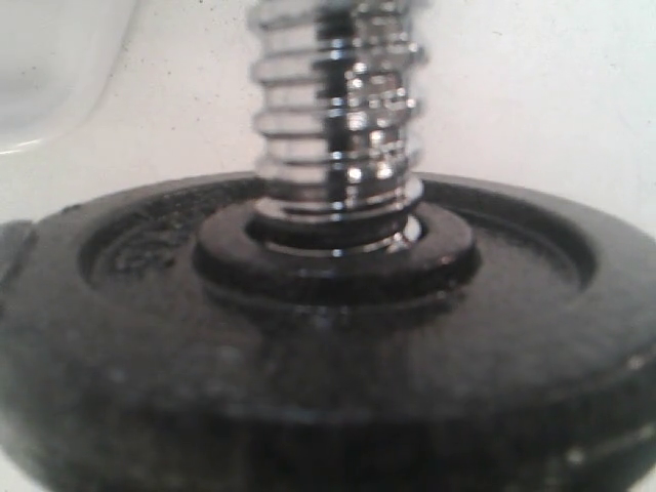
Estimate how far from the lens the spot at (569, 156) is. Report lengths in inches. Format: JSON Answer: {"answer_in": 7.4}
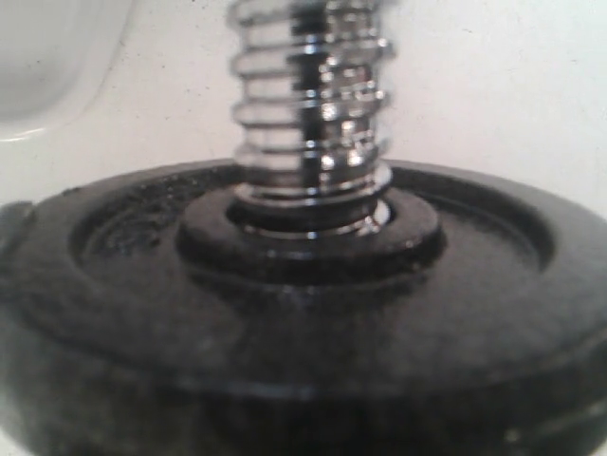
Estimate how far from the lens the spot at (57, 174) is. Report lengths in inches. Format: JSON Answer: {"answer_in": 6.2}
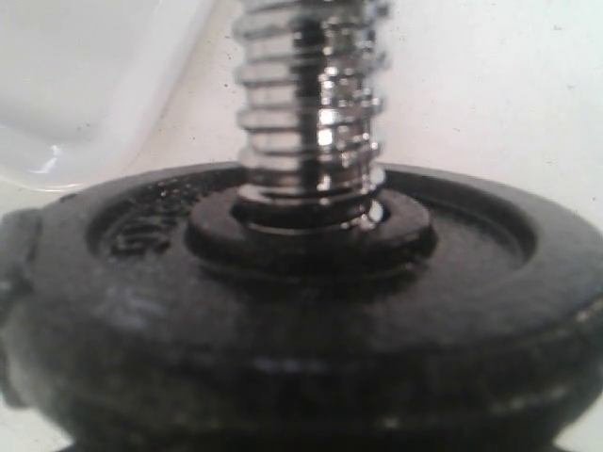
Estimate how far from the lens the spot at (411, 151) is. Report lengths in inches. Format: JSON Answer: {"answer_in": 8.0}
